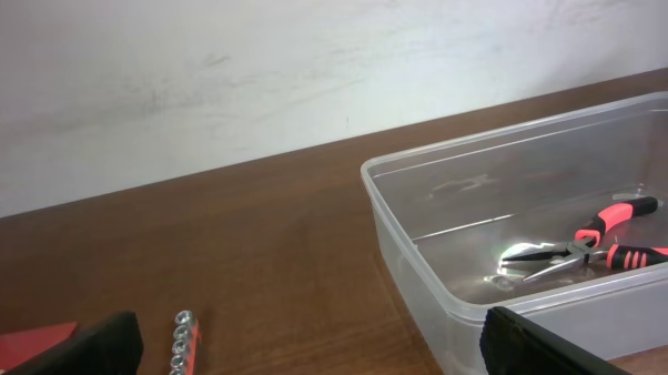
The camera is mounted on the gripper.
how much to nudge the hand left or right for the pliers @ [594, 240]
right by 24.8 cm
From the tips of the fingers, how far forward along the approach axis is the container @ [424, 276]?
10.0 cm
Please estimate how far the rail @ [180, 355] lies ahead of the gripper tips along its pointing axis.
12.6 cm
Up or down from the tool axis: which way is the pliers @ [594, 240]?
down
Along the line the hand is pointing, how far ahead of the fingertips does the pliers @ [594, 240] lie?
19.7 cm
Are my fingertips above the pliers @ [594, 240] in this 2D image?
no
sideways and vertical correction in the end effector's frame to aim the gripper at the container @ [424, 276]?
right by 6.5 cm; down by 6.1 cm
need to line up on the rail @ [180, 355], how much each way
left by 10.3 cm; down by 15.8 cm
